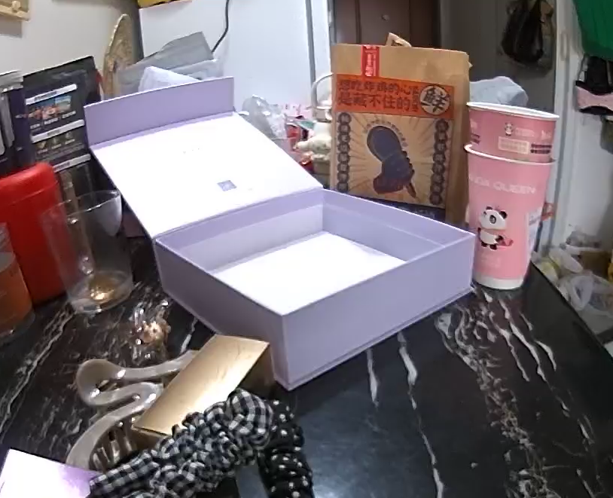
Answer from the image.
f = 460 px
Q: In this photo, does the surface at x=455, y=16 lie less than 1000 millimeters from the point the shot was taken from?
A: no
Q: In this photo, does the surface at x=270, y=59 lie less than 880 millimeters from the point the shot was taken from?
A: no
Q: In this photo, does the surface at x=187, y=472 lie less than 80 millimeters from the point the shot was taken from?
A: no
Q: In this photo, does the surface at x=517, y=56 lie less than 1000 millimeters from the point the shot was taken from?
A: no
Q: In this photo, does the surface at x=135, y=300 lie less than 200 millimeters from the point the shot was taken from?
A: no
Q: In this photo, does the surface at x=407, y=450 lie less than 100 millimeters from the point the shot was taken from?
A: no
